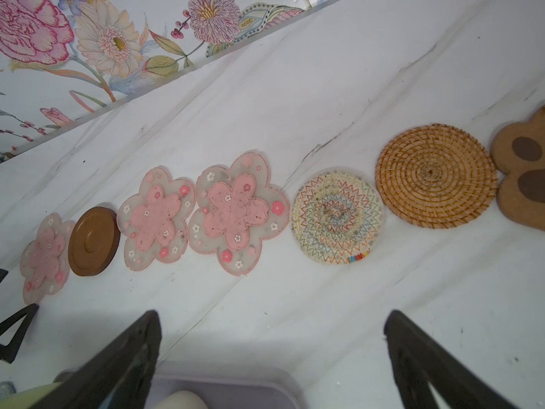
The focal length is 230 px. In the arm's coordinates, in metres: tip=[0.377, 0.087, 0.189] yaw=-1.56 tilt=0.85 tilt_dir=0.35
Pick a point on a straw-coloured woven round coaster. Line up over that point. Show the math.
Straw-coloured woven round coaster: pixel (436, 172)
Going straight down, the gripper lands at: (324, 293)
Offset right in the picture ≈ 0.126 m
Offset up in the picture ≈ 0.113 m
Picture right, in the arm's axes = (cos(yaw), sin(yaw)) = (cos(-1.56), sin(-1.56)) = (0.011, -1.000)
Picture up, in the arm's axes = (-sin(yaw), cos(yaw)) = (1.000, 0.011)
Move = offset right * picture right + offset up * picture up = 0.126 * (0.011, -1.000) + 0.113 * (1.000, 0.011) = (0.114, -0.125) m
Target = tip + move = (0.377, 0.087) + (0.114, -0.125) = (0.491, -0.038) m
Length of the move = sqrt(0.114^2 + (-0.125)^2) = 0.169 m
Lined up before the move (within 0.02 m)? 0.169 >= 0.02, so no
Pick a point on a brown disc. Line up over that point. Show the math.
Brown disc: pixel (96, 233)
Going straight down, the gripper lands at: (324, 293)
Offset right in the picture ≈ -0.374 m
Offset up in the picture ≈ 0.081 m
Picture right, in the arm's axes = (cos(yaw), sin(yaw)) = (cos(-1.56), sin(-1.56)) = (0.011, -1.000)
Picture up, in the arm's axes = (-sin(yaw), cos(yaw)) = (1.000, 0.011)
Move = offset right * picture right + offset up * picture up = -0.374 * (0.011, -1.000) + 0.081 * (1.000, 0.011) = (0.077, 0.375) m
Target = tip + move = (0.377, 0.087) + (0.077, 0.375) = (0.454, 0.462) m
Length of the move = sqrt(0.077^2 + 0.375^2) = 0.383 m
Lined up before the move (within 0.02 m)? 0.383 >= 0.02, so no
